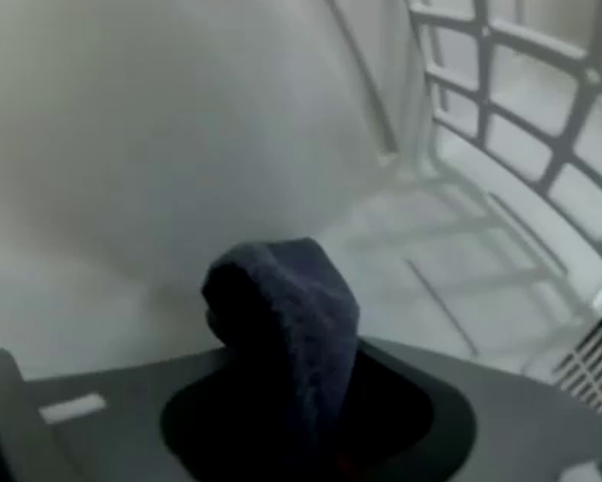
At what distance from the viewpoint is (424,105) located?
0.10 metres

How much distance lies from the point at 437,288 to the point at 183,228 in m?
0.12

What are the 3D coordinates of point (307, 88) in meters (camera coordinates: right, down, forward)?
(0.002, -0.056, 0.074)

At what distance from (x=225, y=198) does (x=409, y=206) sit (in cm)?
9.8

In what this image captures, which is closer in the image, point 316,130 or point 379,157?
point 316,130

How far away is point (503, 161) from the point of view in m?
0.08

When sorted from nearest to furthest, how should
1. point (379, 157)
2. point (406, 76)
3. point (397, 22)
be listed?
point (397, 22) → point (406, 76) → point (379, 157)

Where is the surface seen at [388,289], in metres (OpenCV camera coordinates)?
(0.044, 0.025, 0.111)

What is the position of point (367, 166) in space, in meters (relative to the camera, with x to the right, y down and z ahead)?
(0.036, -0.040, 0.116)

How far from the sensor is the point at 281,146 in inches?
3.50

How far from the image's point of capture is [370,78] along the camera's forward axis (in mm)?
79

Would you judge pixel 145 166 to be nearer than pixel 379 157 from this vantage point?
Yes

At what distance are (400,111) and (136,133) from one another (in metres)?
0.11

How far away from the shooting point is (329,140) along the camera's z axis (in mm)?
96

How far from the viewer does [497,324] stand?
0.08m

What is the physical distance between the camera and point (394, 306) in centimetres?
10.6

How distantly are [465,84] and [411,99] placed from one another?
0.095ft

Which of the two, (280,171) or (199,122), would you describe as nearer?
(199,122)

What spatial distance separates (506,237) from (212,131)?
142mm

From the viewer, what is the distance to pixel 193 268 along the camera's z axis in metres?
0.11

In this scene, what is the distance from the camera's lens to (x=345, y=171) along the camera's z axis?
0.11m

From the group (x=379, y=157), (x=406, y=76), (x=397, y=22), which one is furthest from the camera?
(x=379, y=157)

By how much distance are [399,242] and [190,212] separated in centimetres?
10.4
